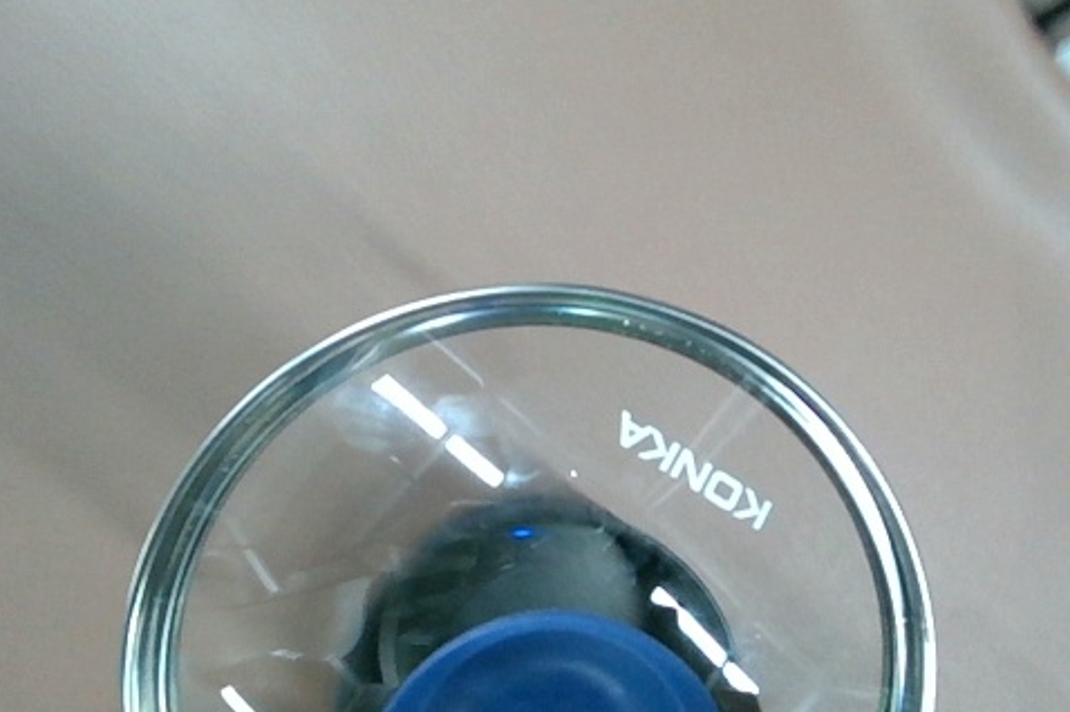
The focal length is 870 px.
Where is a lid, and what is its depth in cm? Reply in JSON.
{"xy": [486, 455], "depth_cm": 25.6}
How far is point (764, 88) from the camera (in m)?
0.434
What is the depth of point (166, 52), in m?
0.392
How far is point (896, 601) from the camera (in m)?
0.189
